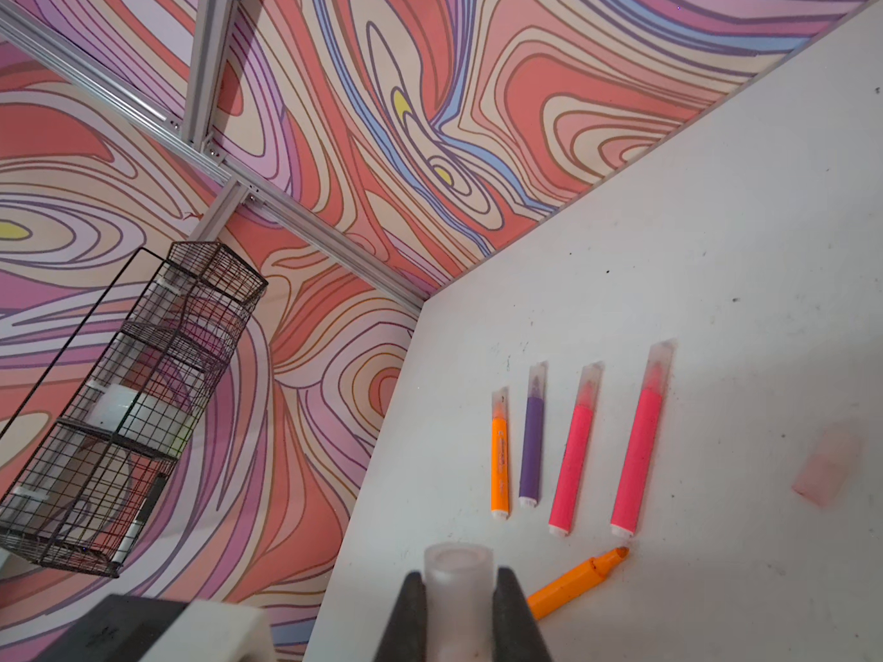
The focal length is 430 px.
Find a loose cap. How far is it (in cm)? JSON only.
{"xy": [827, 463], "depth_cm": 22.0}
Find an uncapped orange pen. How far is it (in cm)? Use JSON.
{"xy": [578, 581], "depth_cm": 29.0}
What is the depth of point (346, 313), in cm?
80.4
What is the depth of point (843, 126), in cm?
29.9
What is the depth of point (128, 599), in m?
0.111
